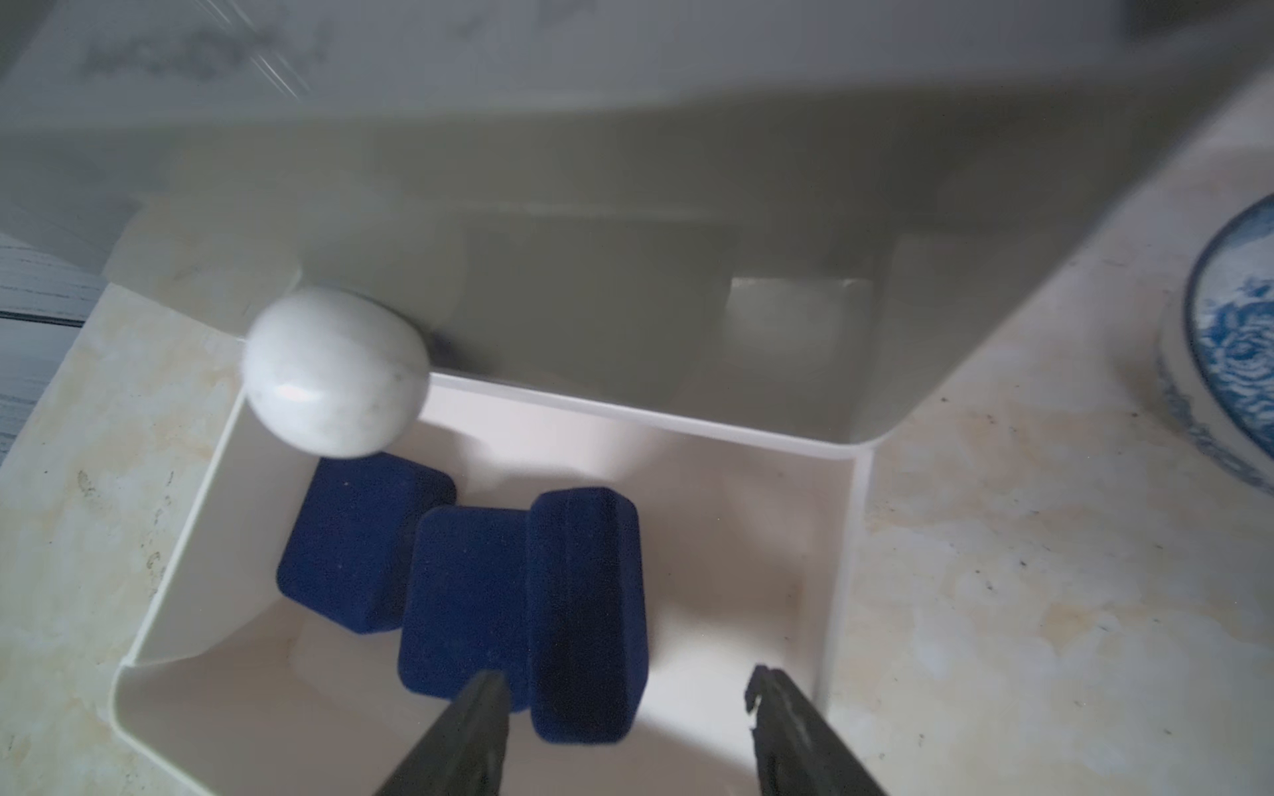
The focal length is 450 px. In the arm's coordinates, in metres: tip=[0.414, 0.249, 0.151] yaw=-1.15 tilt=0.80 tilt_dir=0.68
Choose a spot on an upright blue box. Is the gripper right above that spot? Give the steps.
Upright blue box: pixel (585, 615)
Going straight down, the gripper lands at: (680, 635)
Offset right in the image ≈ -0.019 m
Offset up in the image ≈ 0.009 m
Image right, in the arm's axes = (cos(yaw), sin(yaw)) = (cos(-1.15), sin(-1.15)) = (0.408, -0.913)
Image up, in the arm's axes = (-sin(yaw), cos(yaw)) = (0.913, 0.408)
Move = offset right · image right + offset up · image up = -0.019 · (0.408, -0.913) + 0.009 · (0.913, 0.408) = (0.000, 0.021) m
Target = tip + move = (0.414, 0.249) + (0.000, 0.021) = (0.414, 0.270) m
Distance to move = √(0.000² + 0.021²) = 0.021 m
Lined up (within 0.02 m)? 0.021 ≥ 0.02, so no
